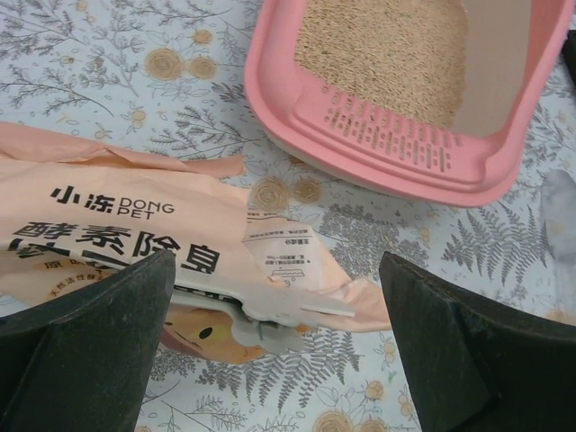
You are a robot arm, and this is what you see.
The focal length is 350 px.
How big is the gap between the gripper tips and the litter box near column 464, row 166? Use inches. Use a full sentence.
The distance from the fingertips to the litter box near column 464, row 166 is 9.5 in.

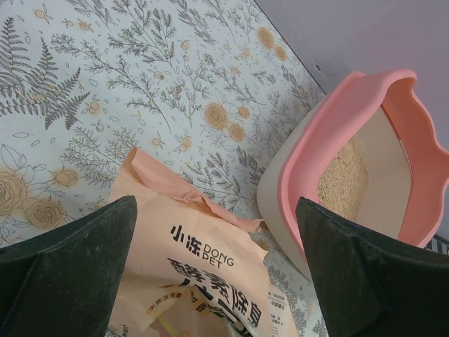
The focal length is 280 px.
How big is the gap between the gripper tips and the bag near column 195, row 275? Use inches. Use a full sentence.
The distance from the fingertips to the bag near column 195, row 275 is 2.3 in.

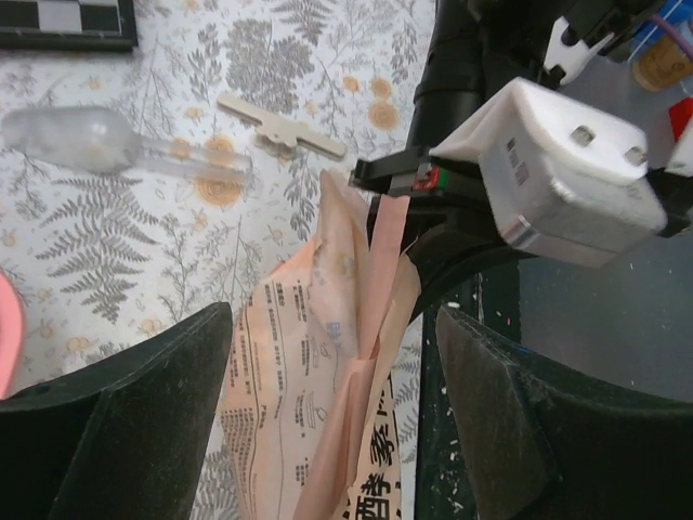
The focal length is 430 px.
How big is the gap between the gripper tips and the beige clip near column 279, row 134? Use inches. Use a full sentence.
The distance from the fingertips to the beige clip near column 279, row 134 is 13.7 in.

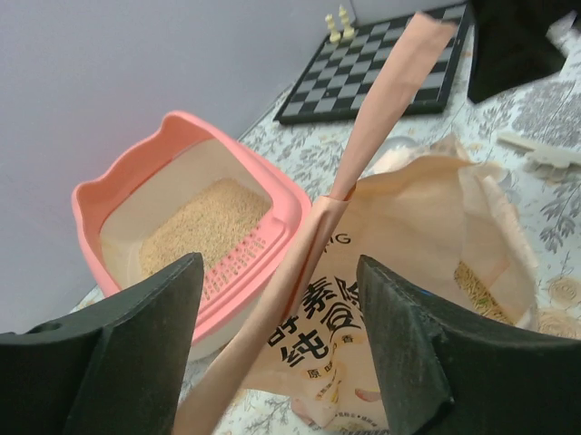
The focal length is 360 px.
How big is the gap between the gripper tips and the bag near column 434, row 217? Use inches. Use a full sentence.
The distance from the fingertips to the bag near column 434, row 217 is 2.7 in.

